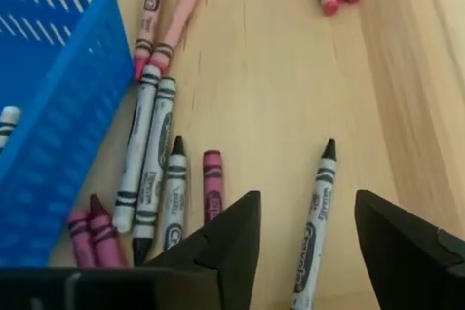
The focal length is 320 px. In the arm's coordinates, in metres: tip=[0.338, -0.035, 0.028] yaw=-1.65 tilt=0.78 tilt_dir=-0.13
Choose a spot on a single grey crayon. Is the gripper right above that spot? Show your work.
Single grey crayon: at (315, 209)
Spot straight below the gripper: (300, 222)
Gap right in the image ≈ 0.007 m
Gap up in the image ≈ 0.005 m
Image right, in the arm's axes = (cos(yaw), sin(yaw)) = (cos(-1.65), sin(-1.65)) = (-0.079, -0.997)
Image up, in the arm's axes = (-sin(yaw), cos(yaw)) = (0.997, -0.079)
Move = gap right × image right + gap up × image up = 0.007 × (-0.079, -0.997) + 0.005 × (0.997, -0.079) = (0.004, -0.007) m
New position = tip + move = (0.338, -0.035) + (0.004, -0.007) = (0.342, -0.042) m
Distance to move = √(0.004² + (-0.007)²) = 0.008 m
Lined up (within 0.02 m)? 0.008 < 0.02, so yes
